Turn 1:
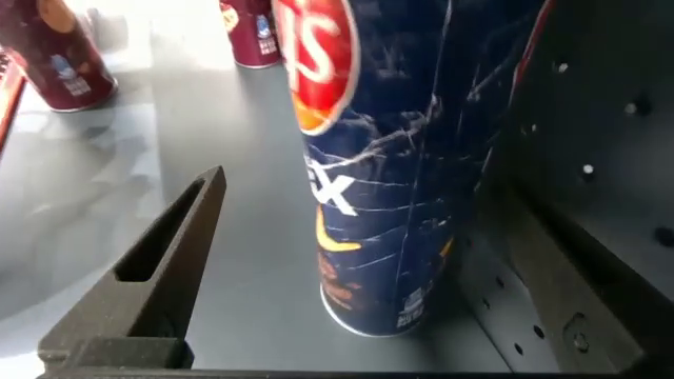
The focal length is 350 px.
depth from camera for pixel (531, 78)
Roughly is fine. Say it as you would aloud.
Eleven centimetres
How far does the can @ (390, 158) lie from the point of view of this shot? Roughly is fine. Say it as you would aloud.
Eight centimetres
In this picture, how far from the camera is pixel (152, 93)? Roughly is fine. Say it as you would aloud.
Thirty-five centimetres
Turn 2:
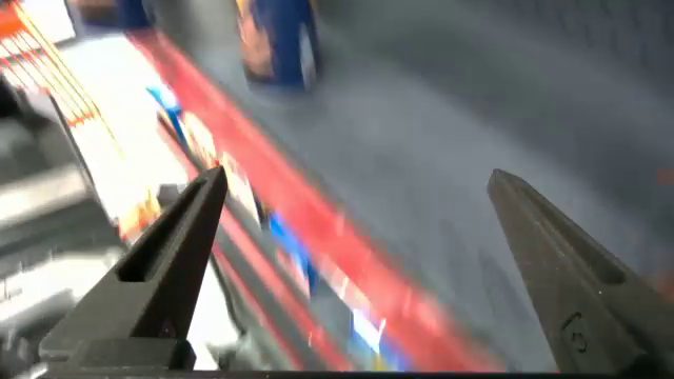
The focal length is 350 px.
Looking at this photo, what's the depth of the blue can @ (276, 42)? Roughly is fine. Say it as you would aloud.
Twenty-five centimetres
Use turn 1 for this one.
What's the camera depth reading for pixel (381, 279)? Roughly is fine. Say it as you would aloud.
Thirteen centimetres
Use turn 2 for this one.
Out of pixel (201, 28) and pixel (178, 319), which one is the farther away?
Pixel (201, 28)
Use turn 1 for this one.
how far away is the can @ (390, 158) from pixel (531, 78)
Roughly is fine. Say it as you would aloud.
Six centimetres
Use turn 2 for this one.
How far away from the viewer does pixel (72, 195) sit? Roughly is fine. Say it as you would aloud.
Thirty-nine centimetres
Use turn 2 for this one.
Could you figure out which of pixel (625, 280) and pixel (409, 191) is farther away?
Pixel (409, 191)
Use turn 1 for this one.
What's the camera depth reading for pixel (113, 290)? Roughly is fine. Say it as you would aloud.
Seven centimetres
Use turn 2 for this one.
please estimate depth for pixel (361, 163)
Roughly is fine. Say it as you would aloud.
Twenty-five centimetres
